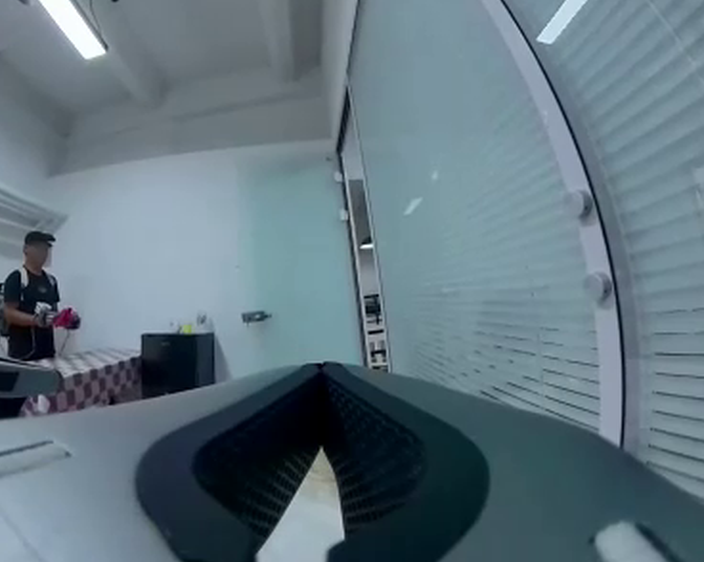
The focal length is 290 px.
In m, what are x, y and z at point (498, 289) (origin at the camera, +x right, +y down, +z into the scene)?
(0.273, 0.023, 0.518)

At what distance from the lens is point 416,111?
70.6cm

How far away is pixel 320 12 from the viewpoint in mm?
1935

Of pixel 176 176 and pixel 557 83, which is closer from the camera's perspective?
pixel 557 83

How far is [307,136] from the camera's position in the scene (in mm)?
2465

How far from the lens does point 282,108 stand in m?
2.477

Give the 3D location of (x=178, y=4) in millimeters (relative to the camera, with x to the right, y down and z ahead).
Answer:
(-1444, -2234, 1441)

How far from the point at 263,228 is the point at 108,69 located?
237.0cm

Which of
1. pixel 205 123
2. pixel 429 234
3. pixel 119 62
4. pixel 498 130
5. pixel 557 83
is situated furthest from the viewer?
pixel 205 123

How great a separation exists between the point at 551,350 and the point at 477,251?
0.795 ft

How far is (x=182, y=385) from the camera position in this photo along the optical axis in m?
1.786

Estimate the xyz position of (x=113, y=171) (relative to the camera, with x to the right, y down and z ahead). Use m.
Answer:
(-2.355, -0.985, 2.152)

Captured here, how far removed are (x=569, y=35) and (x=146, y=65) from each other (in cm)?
336.7

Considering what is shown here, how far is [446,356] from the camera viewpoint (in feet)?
2.608

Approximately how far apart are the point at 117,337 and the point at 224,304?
104.3cm

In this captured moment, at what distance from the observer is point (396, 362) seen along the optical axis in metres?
1.260

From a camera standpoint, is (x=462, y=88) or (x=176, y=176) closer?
(x=462, y=88)

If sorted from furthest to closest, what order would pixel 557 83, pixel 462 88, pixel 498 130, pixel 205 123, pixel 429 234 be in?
pixel 205 123 > pixel 429 234 > pixel 462 88 > pixel 498 130 > pixel 557 83

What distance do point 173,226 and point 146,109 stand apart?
1.504 m

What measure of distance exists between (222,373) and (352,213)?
168.4cm

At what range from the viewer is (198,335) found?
1.875 m

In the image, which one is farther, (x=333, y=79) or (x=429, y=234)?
(x=333, y=79)

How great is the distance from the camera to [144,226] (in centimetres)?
215.1
